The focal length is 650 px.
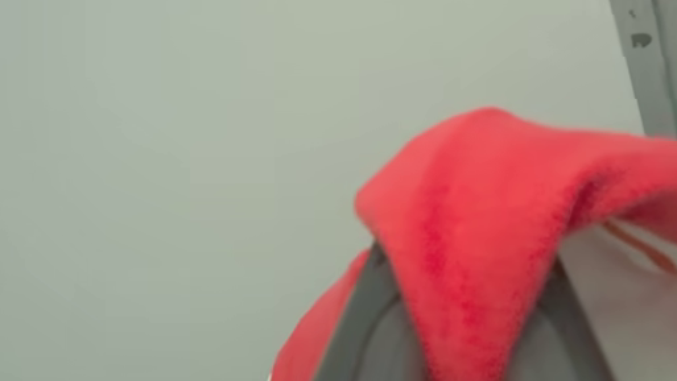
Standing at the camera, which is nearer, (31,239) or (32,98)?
(32,98)

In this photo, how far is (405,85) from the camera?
0.534 metres

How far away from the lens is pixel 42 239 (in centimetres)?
58.8

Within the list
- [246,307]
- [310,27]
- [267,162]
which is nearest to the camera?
[310,27]

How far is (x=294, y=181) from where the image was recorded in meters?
0.575

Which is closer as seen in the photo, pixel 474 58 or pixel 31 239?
pixel 474 58

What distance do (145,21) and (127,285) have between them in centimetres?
24.8

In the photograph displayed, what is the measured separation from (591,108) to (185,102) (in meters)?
0.352

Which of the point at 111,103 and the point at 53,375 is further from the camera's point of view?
the point at 53,375

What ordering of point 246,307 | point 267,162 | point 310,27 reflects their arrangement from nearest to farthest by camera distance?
point 310,27 → point 267,162 → point 246,307

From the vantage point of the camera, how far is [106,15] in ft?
1.616

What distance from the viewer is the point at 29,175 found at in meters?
0.557

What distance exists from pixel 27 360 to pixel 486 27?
0.521 m

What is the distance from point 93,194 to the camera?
56.9 centimetres

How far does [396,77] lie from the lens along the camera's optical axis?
53.0cm

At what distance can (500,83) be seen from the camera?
0.537m

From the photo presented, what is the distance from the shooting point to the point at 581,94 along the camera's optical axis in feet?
1.794

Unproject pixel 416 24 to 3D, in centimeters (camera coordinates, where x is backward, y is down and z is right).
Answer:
(-50.7, -13.5, 6.3)

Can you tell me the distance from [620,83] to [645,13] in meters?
0.066

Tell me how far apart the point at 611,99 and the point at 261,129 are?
1.024ft

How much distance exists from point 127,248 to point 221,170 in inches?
4.42

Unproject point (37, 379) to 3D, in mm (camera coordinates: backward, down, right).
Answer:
(-669, 176, -280)

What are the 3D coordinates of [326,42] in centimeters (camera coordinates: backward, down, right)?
(-51.1, -11.9, -0.9)
